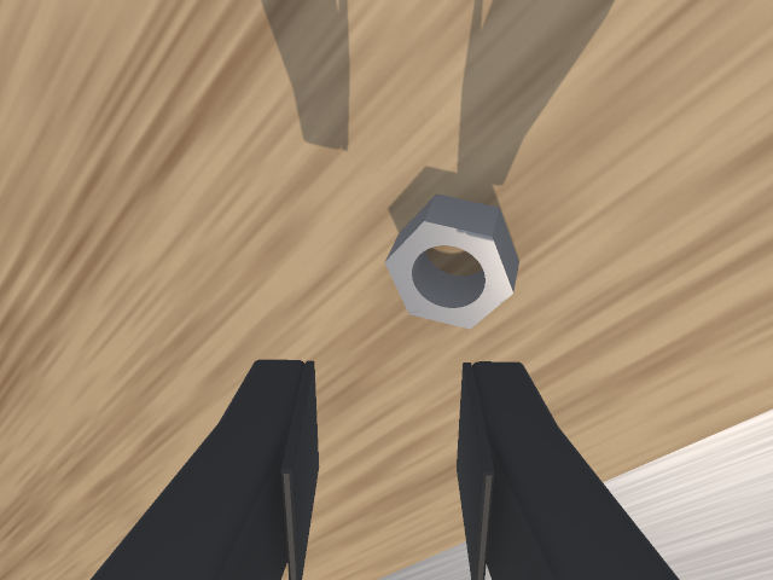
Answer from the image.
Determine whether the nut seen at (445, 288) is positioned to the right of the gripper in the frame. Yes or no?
Yes
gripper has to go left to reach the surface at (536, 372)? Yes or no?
No
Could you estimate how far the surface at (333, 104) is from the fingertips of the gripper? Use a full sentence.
From the end effector fingertips to the surface at (333, 104) it is 2.9 in.
